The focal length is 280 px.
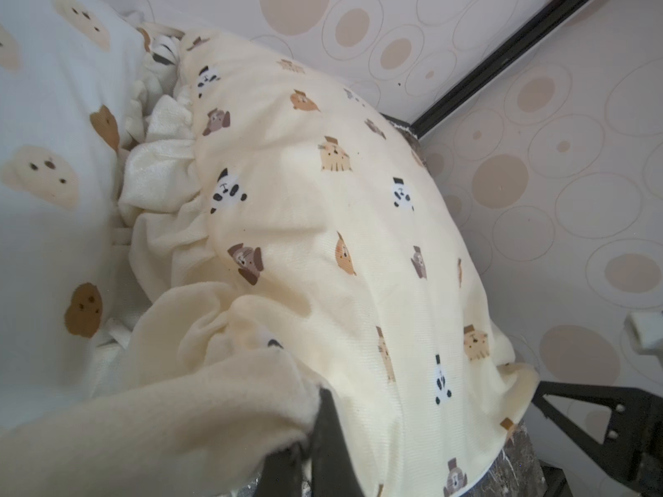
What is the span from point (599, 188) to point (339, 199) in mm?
548

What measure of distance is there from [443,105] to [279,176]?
0.642 m

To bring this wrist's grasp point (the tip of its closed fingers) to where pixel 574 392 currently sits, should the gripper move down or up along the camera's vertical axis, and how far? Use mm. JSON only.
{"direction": "down", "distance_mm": 73}

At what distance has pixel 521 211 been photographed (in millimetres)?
600

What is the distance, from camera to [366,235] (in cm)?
20.1

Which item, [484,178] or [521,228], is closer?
[521,228]

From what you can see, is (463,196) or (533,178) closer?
(533,178)

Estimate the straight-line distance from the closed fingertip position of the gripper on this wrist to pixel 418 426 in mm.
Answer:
126

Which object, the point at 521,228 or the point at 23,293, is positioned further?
the point at 521,228

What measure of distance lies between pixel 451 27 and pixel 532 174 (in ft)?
0.989

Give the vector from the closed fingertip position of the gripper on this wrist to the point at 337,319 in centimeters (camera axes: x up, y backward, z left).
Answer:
(1.7, -4.5, -1.2)

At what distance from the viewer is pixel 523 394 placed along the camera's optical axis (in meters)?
0.299

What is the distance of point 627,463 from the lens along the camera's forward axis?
23.5 centimetres

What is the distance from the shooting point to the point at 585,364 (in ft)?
1.762

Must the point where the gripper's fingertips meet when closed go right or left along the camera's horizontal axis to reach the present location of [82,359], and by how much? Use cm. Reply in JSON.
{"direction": "left", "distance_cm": 14.1}

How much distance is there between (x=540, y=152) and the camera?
22.52 inches

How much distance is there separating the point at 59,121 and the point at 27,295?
0.354ft

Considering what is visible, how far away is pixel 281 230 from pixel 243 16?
0.393 meters

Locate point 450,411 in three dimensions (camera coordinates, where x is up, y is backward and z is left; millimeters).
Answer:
(-116, -222, -89)

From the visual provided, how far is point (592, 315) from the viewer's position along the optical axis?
0.528 m

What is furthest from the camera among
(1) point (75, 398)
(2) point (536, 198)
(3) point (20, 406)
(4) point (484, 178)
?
(4) point (484, 178)

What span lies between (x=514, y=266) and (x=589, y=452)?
0.413 metres

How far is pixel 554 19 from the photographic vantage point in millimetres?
532

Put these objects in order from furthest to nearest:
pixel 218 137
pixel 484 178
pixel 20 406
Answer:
pixel 484 178 > pixel 218 137 > pixel 20 406

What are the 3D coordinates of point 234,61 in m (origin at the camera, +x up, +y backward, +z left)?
(0.166, -0.255, 0.093)

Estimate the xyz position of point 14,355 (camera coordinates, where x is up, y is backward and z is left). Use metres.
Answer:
(-0.050, -0.123, 0.158)

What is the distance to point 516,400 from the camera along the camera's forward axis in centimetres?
29.4
